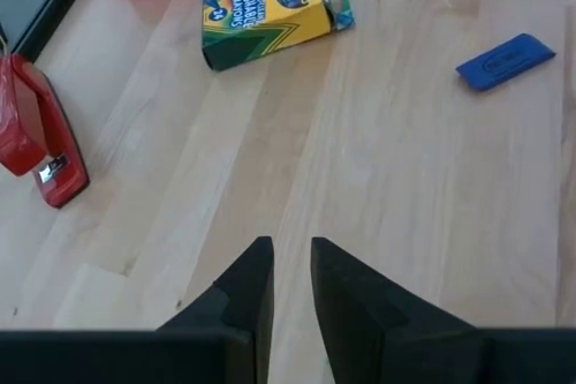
Q: If you counted objects on each side of the photo's vertical midline, which side's count, right or left, would include the red stapler?
A: left
Q: If you covered the half of the photo that doesn't show the red stapler, which half would stay visible, right or left?
A: left
